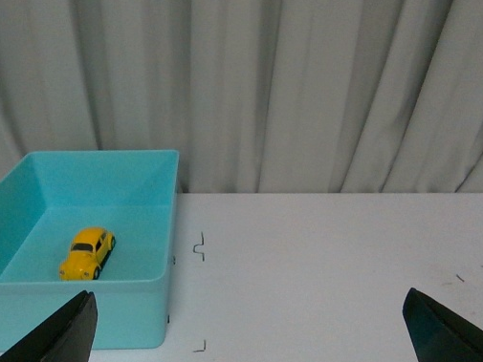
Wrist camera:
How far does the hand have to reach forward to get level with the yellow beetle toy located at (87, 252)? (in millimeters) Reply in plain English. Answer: Moving straight along its axis, the tool tip reaches the level of the yellow beetle toy located at (87, 252) after 298 mm.
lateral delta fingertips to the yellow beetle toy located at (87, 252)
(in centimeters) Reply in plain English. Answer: To line the gripper up with the yellow beetle toy located at (87, 252), it needs to move 15.6 cm to the left.
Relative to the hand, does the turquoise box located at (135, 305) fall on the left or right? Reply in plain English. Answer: Compared with the jaws, the turquoise box located at (135, 305) is off to the left.
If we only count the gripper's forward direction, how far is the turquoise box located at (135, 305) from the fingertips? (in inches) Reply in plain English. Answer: Projected onto the approach axis, the distance from the fingertips to the turquoise box located at (135, 305) comes to 7.2 in.
